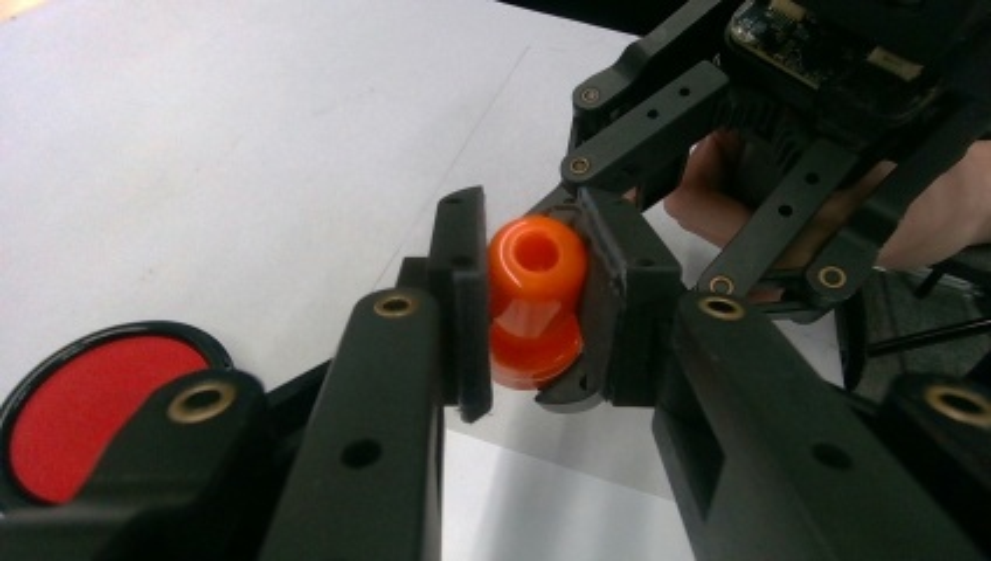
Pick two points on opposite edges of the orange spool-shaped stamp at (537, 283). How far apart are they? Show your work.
Actual span ≈ 3.5 cm
Edge pixels: (537, 216), (537, 386)
Span in pixels = 386 − 216 = 170 px
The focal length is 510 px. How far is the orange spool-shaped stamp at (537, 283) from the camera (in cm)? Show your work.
Depth = focal length × actual span / span in pixels = 510 × 3.5 / 170 = 10.5 cm
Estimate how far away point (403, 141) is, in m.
0.280
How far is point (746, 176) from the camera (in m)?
0.172
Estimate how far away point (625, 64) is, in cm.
14.1
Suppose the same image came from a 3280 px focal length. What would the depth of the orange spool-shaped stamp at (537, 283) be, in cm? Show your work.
Depth = focal length × actual span / span in pixels = 3280 × 3.5 / 170 = 67.5 cm
